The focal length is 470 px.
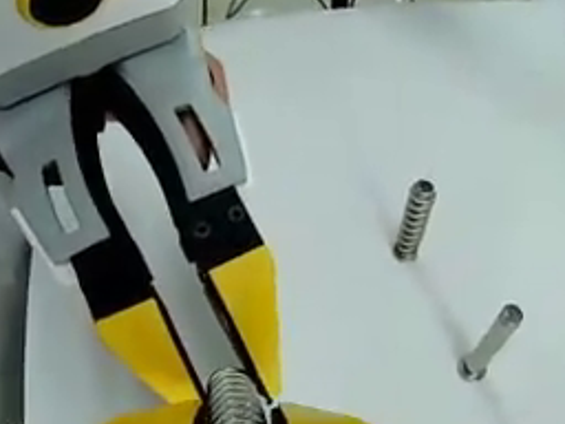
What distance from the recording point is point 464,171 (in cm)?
37.4

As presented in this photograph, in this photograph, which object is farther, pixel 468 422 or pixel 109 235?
pixel 468 422

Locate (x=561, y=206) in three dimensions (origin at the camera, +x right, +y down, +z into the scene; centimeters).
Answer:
(23.9, -0.5, 34.7)

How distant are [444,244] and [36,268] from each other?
28.5 cm

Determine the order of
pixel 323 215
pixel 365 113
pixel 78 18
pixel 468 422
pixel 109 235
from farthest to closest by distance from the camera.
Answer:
pixel 365 113
pixel 323 215
pixel 468 422
pixel 109 235
pixel 78 18

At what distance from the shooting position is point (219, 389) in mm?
129

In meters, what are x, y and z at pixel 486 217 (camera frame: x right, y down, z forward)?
(0.158, 0.004, 0.336)

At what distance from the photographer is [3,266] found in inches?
10.64

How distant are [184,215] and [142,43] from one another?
0.057 metres

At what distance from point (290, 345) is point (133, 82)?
17.1 centimetres

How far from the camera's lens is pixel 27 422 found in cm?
20.9

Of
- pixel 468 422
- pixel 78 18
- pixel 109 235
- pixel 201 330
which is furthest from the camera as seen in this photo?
pixel 201 330

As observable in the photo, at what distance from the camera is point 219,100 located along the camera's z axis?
0.153 meters

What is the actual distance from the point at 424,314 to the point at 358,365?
0.056 metres

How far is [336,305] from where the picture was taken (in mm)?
277

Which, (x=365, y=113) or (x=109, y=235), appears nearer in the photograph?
(x=109, y=235)

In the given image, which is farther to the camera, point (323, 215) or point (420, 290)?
point (323, 215)

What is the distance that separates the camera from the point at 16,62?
0.113m

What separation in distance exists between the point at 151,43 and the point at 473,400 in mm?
235

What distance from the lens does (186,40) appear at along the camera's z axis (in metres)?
0.151

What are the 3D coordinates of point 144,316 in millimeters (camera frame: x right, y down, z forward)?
(-40, 31, 131)

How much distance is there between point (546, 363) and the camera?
9.62 inches

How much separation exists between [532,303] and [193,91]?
0.255 m
